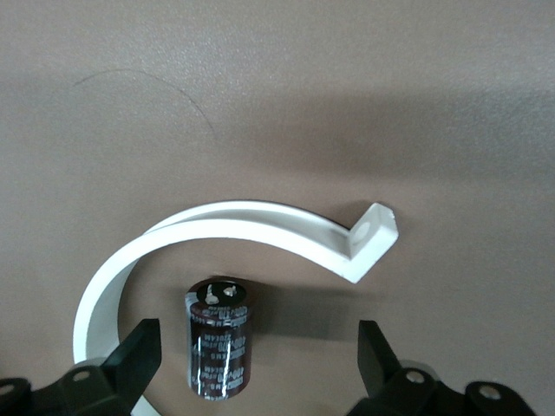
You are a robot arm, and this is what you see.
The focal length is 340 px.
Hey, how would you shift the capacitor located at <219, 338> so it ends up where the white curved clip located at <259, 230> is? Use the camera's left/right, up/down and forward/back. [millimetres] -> Right 17 millimetres; up 45 millimetres; back 13 millimetres.
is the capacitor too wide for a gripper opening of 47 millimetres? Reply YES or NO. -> NO.
